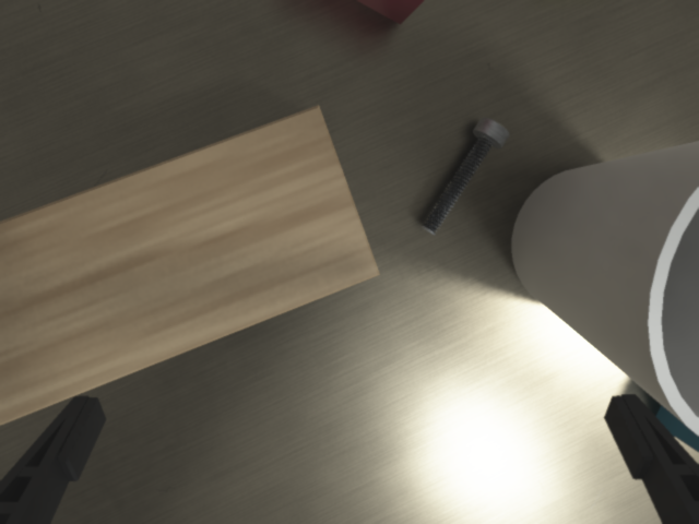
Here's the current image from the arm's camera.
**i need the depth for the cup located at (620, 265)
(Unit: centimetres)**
Roughly 12.6 cm.

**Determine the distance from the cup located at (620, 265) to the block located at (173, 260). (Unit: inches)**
Roughly 4.6 in.

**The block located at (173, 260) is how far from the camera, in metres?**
Roughly 0.156 m.

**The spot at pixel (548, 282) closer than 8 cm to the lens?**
No.

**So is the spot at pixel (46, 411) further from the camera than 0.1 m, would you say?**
Yes.

